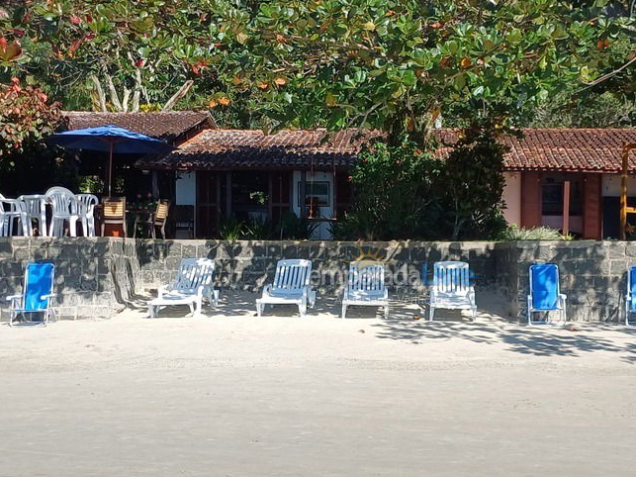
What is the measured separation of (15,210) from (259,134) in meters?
10.6

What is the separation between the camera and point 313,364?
1176cm

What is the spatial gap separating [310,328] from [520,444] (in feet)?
22.3

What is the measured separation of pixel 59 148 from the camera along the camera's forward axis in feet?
72.3

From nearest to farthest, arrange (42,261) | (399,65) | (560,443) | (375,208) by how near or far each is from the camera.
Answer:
1. (560,443)
2. (399,65)
3. (42,261)
4. (375,208)

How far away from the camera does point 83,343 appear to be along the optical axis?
13.4 meters

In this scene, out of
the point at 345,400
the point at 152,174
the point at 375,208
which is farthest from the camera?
the point at 152,174

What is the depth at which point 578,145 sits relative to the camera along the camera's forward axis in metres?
27.3

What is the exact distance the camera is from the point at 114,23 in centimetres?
1472

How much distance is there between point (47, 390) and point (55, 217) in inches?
303

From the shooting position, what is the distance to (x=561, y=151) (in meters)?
26.8

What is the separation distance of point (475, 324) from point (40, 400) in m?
6.92

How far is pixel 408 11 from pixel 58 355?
625 centimetres

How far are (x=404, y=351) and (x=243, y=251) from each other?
6151 millimetres

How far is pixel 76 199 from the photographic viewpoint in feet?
59.3

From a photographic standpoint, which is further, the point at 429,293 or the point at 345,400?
the point at 429,293

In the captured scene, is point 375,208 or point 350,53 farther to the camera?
point 375,208

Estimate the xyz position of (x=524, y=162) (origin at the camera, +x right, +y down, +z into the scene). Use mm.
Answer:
(5421, -1987, 25917)

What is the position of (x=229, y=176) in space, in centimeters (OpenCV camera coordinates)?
(-233, -164, 2696)

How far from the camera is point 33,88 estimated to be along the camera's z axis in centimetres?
2027

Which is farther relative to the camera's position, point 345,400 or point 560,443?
point 345,400

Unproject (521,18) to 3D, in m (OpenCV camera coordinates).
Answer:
(2.61, -2.81, 12.69)

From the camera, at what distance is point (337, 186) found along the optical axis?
87.1ft
